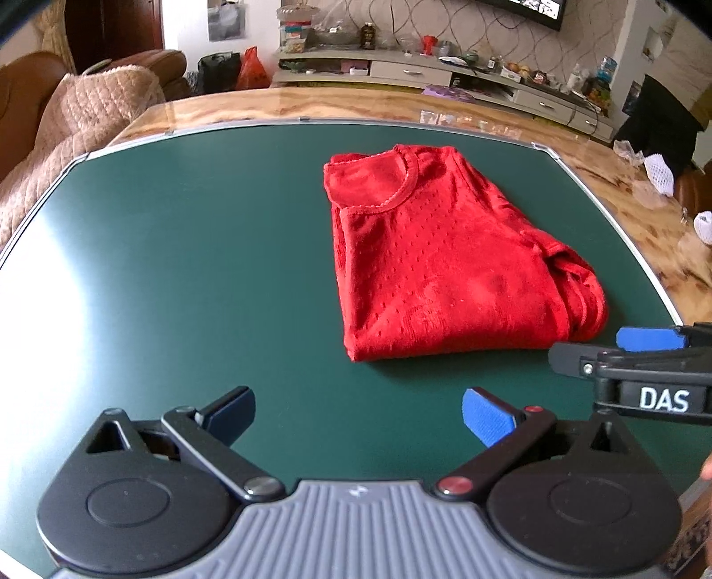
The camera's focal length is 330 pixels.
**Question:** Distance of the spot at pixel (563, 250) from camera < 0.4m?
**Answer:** yes

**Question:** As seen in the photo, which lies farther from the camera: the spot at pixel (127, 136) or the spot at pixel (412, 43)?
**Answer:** the spot at pixel (412, 43)

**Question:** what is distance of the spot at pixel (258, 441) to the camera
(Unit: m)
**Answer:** about 0.175m

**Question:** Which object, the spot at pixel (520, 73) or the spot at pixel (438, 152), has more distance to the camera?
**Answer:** the spot at pixel (520, 73)

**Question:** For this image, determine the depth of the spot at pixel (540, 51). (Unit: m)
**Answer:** about 1.614m

